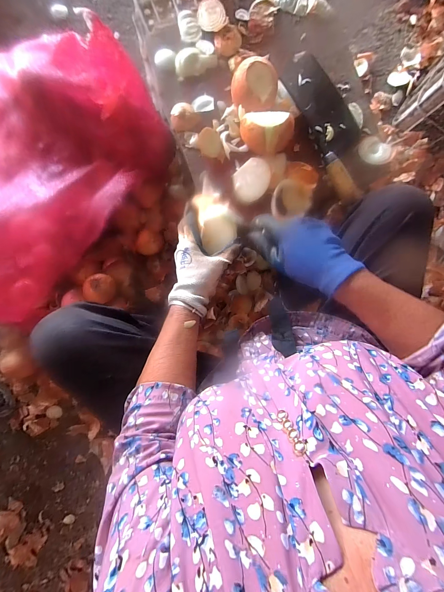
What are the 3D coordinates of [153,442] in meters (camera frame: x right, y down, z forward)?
(-0.075, 0.160, 0.278)

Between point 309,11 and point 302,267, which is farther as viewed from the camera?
point 309,11

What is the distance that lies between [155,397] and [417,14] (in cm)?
115.6

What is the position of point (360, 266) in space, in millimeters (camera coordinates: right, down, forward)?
(171, -36, 313)

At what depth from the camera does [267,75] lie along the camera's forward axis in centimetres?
40.0

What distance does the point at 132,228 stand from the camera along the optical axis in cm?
65.5

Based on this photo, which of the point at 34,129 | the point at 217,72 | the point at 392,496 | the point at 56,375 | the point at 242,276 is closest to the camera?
the point at 392,496

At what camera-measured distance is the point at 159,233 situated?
66.7 centimetres

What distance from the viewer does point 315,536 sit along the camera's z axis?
0.513 ft

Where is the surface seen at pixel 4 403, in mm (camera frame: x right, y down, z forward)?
(-609, 301, 714)

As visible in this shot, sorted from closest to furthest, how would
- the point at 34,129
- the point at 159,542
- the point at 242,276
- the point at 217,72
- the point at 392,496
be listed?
the point at 392,496 < the point at 159,542 < the point at 217,72 < the point at 34,129 < the point at 242,276

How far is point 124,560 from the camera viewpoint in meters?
0.186

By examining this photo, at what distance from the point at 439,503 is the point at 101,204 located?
0.630 metres

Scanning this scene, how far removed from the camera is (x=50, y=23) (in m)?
0.702

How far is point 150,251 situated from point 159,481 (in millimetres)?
533

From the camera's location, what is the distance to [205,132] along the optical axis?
0.436 metres

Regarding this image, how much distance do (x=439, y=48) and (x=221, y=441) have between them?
1123 mm

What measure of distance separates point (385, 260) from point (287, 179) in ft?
0.681

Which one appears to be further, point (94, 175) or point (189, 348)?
point (94, 175)

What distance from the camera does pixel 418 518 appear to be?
150 millimetres

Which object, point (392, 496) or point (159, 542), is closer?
point (392, 496)

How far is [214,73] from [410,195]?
0.384 meters

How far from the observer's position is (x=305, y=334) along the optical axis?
0.397m
